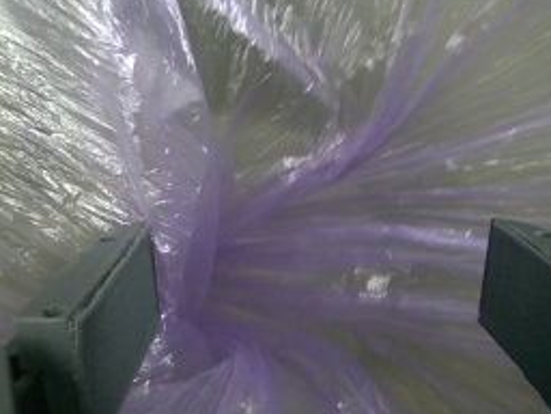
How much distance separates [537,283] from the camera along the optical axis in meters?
0.08

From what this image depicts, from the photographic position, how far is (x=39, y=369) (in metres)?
0.06

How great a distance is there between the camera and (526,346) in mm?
85

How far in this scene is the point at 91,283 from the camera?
7.3cm

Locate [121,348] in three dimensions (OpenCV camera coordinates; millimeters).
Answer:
(-26, 24, 80)

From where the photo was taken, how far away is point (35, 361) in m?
0.06

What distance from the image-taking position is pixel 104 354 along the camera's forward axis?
0.07 meters

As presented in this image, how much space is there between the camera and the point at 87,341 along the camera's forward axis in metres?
0.07

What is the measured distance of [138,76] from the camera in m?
0.16

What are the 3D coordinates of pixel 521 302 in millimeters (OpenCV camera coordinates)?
(46, 18, 87)
